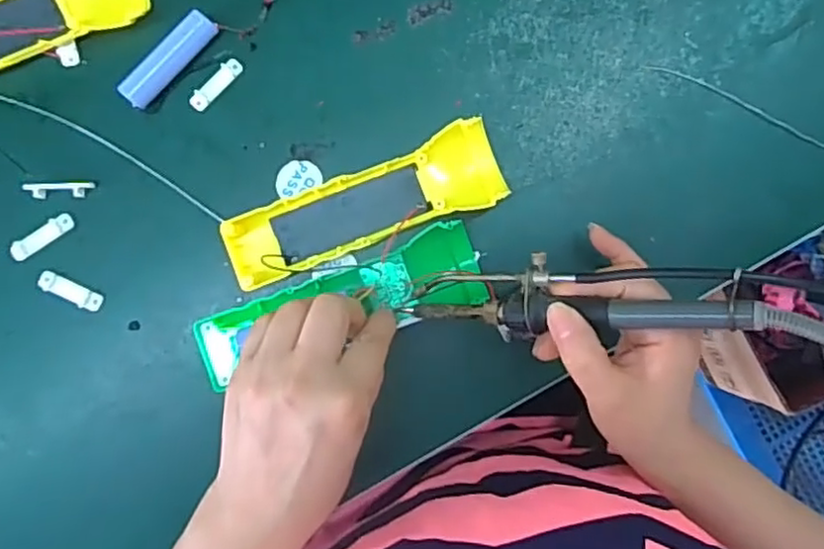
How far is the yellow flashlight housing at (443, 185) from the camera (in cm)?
39.7
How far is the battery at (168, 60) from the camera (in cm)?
40.0
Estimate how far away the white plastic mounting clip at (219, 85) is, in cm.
40.8
